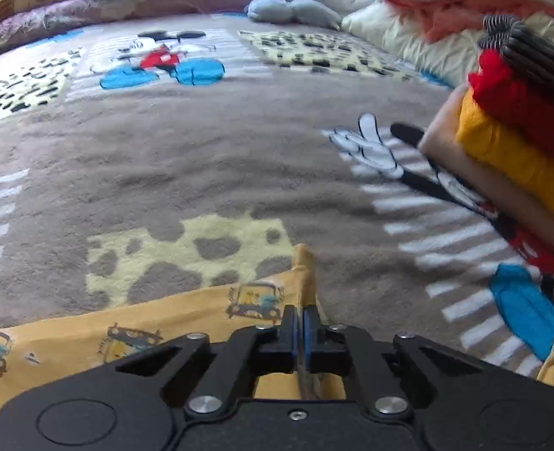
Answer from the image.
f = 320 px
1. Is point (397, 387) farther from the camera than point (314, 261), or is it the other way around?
point (314, 261)
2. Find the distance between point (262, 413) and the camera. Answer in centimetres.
5.9 cm
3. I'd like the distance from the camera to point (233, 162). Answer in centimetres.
26.9 cm
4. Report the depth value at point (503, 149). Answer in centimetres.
24.9 cm
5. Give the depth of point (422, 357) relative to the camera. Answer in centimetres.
7.4 cm
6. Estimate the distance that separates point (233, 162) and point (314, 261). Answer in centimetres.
11.7 cm
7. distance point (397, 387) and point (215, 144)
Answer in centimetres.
26.4 cm
